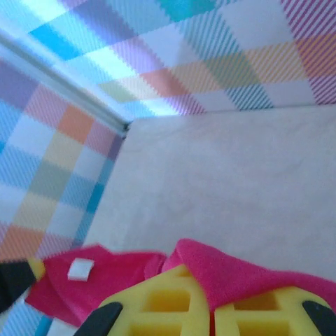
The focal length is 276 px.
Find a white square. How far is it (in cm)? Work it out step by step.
Position in the image: (80, 269)
Edges: (78, 280), (82, 258)
Span in pixels = √((82 − 78)² + (280 − 258)²) = 22 px
Actual span ≈ 3.2 cm
Distance = focal length × actual span ÷ span in pixels = 276 × 3.2 ÷ 22 = 40.1 cm
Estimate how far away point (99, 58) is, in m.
0.599
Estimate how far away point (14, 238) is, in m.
0.666
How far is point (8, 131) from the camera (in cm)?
64.4
